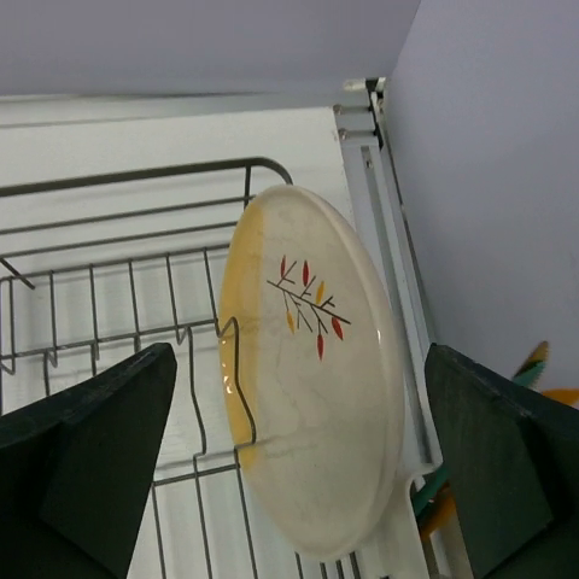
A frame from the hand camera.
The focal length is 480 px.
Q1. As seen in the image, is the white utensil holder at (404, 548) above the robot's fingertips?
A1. No.

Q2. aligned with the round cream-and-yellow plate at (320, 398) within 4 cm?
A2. no

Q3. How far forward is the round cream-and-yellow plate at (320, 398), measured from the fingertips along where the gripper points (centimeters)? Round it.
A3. About 3 cm along the axis.

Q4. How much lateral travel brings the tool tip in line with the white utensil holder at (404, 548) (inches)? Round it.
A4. Roughly 2 in to the right.

